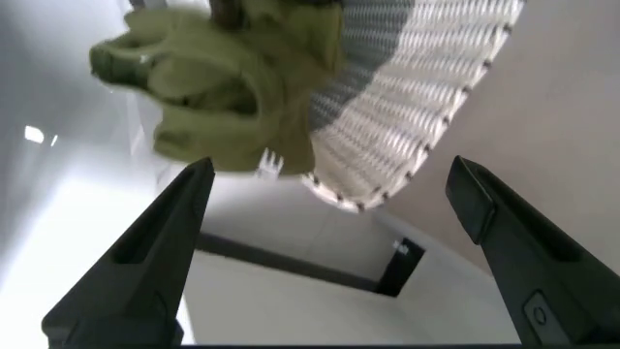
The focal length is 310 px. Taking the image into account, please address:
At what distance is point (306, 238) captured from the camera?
88.0cm

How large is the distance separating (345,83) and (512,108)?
0.55 metres

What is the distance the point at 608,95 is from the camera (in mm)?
633

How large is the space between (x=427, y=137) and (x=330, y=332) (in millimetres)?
493

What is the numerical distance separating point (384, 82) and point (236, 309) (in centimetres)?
43.5

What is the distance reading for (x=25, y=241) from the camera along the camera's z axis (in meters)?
0.55

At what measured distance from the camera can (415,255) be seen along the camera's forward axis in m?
1.02

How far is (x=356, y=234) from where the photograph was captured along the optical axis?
3.204 ft

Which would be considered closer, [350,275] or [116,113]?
[116,113]

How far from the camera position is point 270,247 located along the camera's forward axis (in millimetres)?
828

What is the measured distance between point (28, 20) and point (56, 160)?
0.708ft

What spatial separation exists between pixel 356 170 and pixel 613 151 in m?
0.61

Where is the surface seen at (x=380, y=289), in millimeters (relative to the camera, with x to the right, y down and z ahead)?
(256, 403, 1087)

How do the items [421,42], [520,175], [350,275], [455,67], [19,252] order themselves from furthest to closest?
[350,275] → [520,175] → [19,252] → [421,42] → [455,67]

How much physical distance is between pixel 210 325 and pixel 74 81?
44.6cm

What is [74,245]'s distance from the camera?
1.933 ft

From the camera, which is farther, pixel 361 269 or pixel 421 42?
pixel 361 269

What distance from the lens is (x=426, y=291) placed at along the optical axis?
3.159 ft

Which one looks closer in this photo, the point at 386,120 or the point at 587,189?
the point at 386,120

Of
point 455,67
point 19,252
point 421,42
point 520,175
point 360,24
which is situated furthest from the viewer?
point 520,175

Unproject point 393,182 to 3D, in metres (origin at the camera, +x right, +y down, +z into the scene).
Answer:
(0.085, 0.009, 0.304)

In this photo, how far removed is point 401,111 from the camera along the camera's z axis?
0.34m

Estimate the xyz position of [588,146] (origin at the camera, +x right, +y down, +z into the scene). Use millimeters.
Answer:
(579, -55, 632)
